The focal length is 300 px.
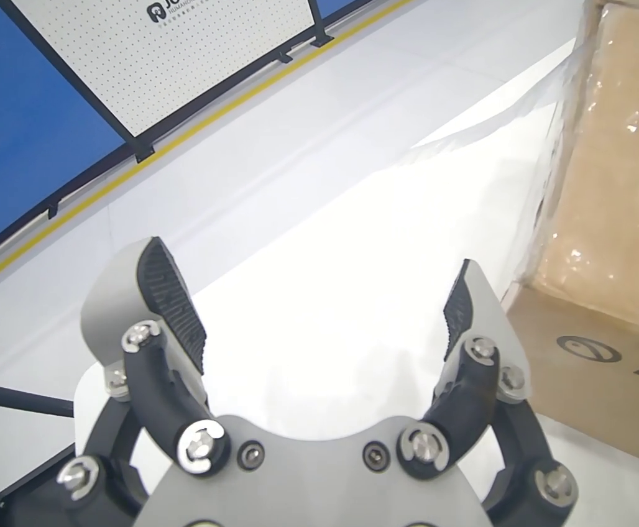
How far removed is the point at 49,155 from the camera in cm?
167.5

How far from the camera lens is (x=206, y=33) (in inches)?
65.50

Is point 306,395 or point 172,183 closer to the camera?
point 306,395

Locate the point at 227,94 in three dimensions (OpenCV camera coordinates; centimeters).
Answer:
(-64.5, -119.1, 199.1)

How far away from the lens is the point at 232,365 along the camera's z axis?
28.8 cm

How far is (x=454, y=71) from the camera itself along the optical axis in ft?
4.682

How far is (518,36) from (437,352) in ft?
6.473

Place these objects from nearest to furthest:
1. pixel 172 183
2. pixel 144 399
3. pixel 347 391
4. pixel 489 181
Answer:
pixel 144 399 < pixel 347 391 < pixel 489 181 < pixel 172 183

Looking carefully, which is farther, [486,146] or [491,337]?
[486,146]

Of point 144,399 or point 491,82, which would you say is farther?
point 491,82

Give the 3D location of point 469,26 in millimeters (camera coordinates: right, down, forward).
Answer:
(868, -1371, 1586)

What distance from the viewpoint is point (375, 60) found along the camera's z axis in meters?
1.679

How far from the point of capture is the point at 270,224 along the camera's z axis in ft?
4.183

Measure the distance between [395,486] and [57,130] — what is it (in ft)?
7.713

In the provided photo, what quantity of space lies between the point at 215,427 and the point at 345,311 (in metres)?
0.222

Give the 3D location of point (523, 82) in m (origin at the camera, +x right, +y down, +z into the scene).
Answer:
(0.259, -0.230, 0.353)

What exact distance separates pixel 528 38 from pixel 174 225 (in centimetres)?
206.1

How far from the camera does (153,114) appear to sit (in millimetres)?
1814

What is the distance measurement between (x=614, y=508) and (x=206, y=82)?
7.661 ft

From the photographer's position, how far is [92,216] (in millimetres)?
1748

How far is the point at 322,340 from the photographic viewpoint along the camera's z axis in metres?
0.274

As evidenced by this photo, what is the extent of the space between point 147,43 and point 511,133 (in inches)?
80.76

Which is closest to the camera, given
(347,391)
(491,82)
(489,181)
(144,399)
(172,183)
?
(144,399)
